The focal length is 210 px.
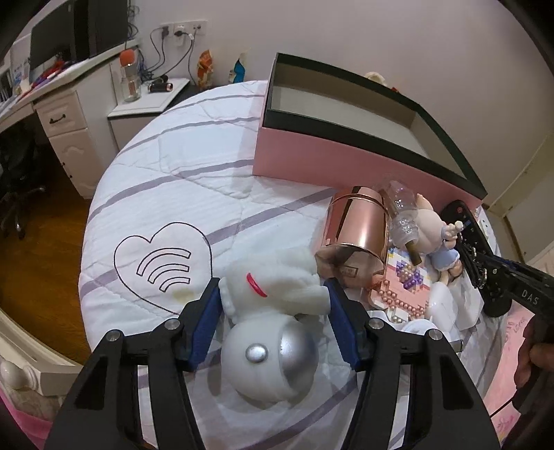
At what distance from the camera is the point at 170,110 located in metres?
0.215

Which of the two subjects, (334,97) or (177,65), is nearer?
(334,97)

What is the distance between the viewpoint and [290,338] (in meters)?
0.078

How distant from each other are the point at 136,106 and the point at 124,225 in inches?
35.86

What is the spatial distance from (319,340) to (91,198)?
52.30 inches

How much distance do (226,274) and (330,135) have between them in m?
0.115

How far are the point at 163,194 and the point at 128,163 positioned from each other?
0.192 ft

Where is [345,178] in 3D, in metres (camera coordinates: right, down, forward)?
(0.061, -0.041, 0.169)

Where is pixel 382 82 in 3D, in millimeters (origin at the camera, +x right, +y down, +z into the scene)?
(508, -666, 719)

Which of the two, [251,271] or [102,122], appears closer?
[251,271]

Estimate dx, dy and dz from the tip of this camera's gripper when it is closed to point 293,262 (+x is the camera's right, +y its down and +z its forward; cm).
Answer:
(1.1, -1.8, -2.9)

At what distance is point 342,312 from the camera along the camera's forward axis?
0.083 meters

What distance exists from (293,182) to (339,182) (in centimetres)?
4.0

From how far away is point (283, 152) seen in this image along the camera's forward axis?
15.3cm

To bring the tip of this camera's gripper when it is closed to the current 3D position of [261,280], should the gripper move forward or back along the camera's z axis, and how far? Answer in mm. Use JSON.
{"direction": "back", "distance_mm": 36}

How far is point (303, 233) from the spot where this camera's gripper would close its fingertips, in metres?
0.042

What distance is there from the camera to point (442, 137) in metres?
0.237

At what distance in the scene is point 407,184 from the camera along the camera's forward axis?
0.166 m

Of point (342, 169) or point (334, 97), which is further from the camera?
point (334, 97)

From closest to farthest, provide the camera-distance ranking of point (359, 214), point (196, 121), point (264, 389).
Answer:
point (264, 389) → point (359, 214) → point (196, 121)

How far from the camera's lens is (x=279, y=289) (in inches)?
3.69

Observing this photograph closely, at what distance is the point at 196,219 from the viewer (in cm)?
13.7

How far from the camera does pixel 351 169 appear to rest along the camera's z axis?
0.160m

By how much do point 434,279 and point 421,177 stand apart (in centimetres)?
9.5

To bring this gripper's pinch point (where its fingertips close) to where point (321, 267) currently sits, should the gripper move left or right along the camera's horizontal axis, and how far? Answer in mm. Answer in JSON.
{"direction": "right", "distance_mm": 30}

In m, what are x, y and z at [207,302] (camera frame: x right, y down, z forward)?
(-0.029, 0.034, 0.090)

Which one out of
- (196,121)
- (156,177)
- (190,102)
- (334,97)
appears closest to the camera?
(156,177)
